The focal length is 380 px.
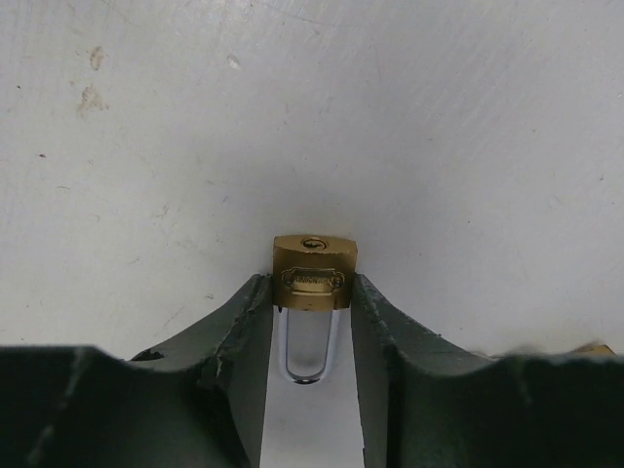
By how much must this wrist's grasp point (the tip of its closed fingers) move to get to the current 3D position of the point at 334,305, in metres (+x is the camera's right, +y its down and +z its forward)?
(0.008, 0.006, -0.012)

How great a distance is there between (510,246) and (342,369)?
0.088m

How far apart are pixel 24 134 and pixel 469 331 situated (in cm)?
18.0

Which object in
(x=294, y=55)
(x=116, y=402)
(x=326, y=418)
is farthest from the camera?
(x=326, y=418)

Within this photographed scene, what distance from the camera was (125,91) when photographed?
11.6cm

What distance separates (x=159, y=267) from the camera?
0.147 m

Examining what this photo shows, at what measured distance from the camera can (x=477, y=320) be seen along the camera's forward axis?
0.158 metres

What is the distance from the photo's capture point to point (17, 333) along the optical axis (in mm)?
163

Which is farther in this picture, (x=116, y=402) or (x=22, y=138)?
(x=22, y=138)

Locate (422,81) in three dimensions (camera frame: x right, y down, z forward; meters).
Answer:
(0.033, -0.047, 0.114)

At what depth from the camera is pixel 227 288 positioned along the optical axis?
0.495 feet

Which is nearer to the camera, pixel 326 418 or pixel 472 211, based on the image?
pixel 472 211

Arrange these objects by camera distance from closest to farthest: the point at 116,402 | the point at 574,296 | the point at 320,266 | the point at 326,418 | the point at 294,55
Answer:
the point at 116,402 → the point at 294,55 → the point at 320,266 → the point at 574,296 → the point at 326,418

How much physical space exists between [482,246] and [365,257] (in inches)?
1.71

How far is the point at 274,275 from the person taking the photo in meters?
0.138

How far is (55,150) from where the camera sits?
0.409ft

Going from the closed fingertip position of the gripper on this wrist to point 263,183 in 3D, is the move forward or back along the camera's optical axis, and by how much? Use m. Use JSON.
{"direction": "back", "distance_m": 0.019}

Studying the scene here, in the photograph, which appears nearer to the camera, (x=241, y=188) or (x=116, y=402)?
(x=116, y=402)

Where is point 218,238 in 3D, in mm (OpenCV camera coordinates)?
(-34, 0, 140)

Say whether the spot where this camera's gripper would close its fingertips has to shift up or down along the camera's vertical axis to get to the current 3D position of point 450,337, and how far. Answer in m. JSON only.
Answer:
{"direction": "down", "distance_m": 0.025}

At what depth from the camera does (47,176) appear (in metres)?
0.129

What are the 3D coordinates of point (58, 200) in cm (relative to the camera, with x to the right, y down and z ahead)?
(-8.9, -1.3, 13.3)

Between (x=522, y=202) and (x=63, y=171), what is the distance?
0.158m

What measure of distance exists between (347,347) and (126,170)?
0.112m

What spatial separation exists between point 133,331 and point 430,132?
14.2cm

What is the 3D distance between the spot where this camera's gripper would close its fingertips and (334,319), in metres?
0.018

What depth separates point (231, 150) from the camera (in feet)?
0.409
